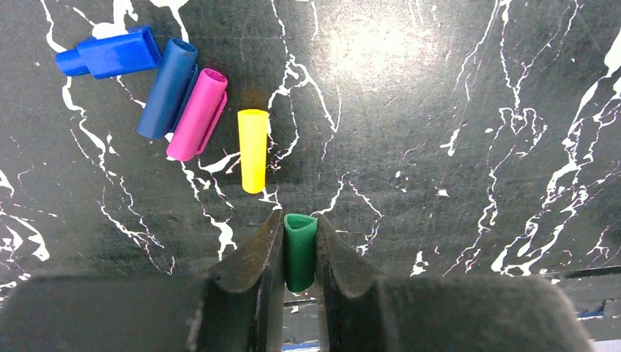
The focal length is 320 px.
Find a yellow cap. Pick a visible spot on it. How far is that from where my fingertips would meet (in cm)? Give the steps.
Where the fingertips would meet: pixel (300, 219), depth ~ 14.9 cm
Yellow cap: pixel (251, 117), depth ~ 13.0 cm
Forward = object depth - fingertip depth = 13.0 - 14.9 = -1.9 cm
Right of the fingertips ~ -2.0 cm
Down from the fingertips ~ -4.4 cm
Distance = sqrt(forward**2 + right**2 + down**2) = sqrt((-1.9)**2 + (-2.0)**2 + (-4.4)**2) = 5.2 cm
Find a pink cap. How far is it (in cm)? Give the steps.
Position in the image: (201, 114)
Edges: (181, 160), (219, 72)
Apparent size = sqrt((219 - 181)**2 + (160 - 72)**2) = 96 px
True size ~ 4.2 cm
Depth = focal length * true size / apparent size = 320 * 4.2 / 96 = 14.0 cm
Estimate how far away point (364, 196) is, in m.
0.18
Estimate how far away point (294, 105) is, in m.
0.14
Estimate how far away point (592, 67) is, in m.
0.15
